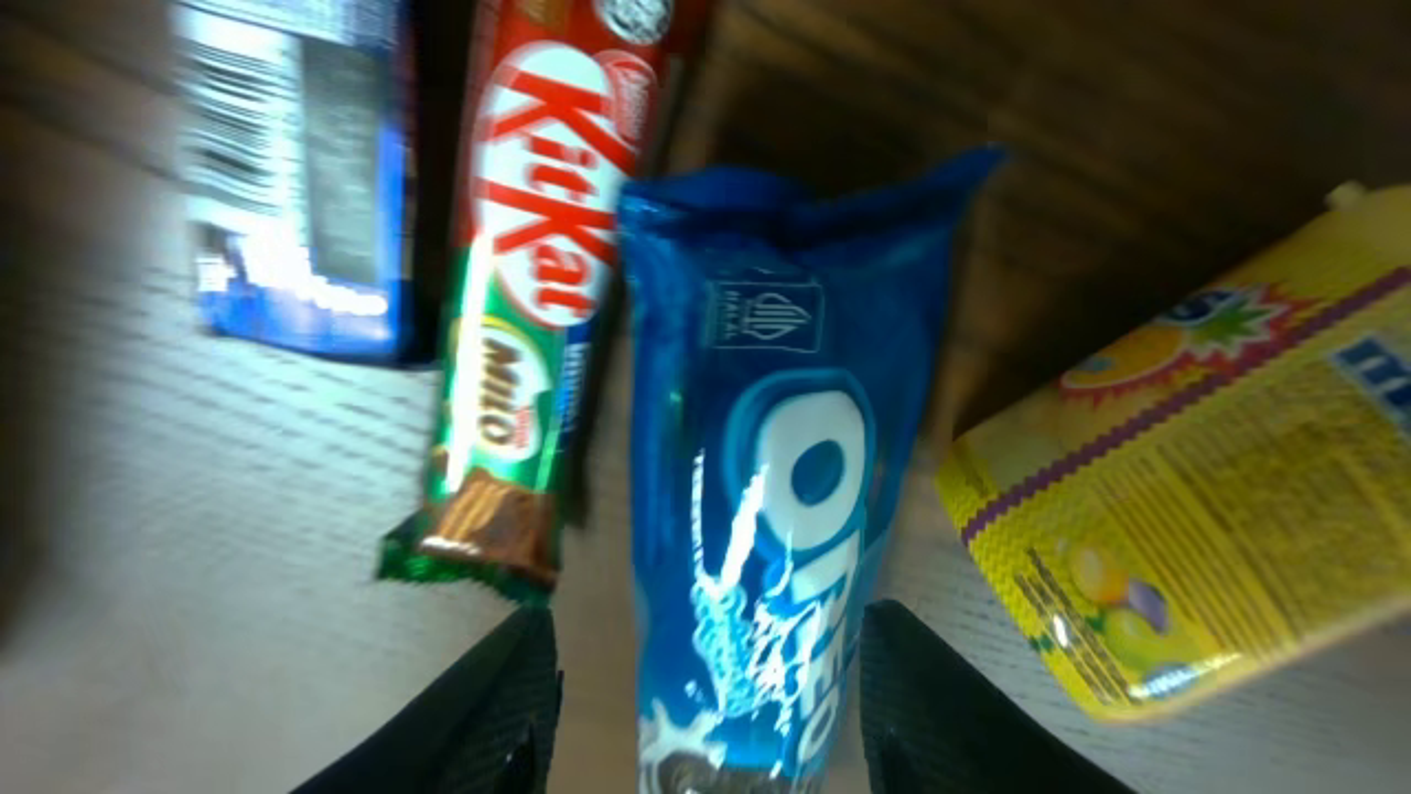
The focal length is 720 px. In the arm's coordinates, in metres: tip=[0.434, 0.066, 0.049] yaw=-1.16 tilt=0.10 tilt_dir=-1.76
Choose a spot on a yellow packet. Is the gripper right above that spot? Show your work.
Yellow packet: pixel (1178, 497)
Spot straight below the gripper: (687, 540)
Gap right in the image: about 0.071 m
Gap up in the image: about 0.013 m
Image right, in the arm's axes = (cos(yaw), sin(yaw)) = (cos(-1.16), sin(-1.16)) = (0.399, -0.917)
Image up, in the arm's axes = (-sin(yaw), cos(yaw)) = (0.917, 0.399)
Move = gap right * image right + gap up * image up = 0.071 * (0.399, -0.917) + 0.013 * (0.917, 0.399) = (0.040, -0.060) m
New position = tip + move = (0.434, 0.066) + (0.040, -0.060) = (0.474, 0.006) m
Length of the move = sqrt(0.040^2 + (-0.060)^2) = 0.072 m
Lined up (within 0.02 m)? 0.072 >= 0.02, so no
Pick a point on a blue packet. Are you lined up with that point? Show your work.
Blue packet: pixel (790, 285)
Spot straight below the gripper: (687, 540)
Gap right in the image: about 0.015 m
Gap up in the image: about 0.042 m
Image right, in the arm's axes = (cos(yaw), sin(yaw)) = (cos(-1.16), sin(-1.16)) = (0.399, -0.917)
Image up, in the arm's axes = (-sin(yaw), cos(yaw)) = (0.917, 0.399)
Move = gap right * image right + gap up * image up = 0.015 * (0.399, -0.917) + 0.042 * (0.917, 0.399) = (0.044, 0.003) m
New position = tip + move = (0.434, 0.066) + (0.044, 0.003) = (0.478, 0.069) m
Length of the move = sqrt(0.044^2 + 0.003^2) = 0.044 m
Lined up (within 0.02 m)? 0.044 >= 0.02, so no
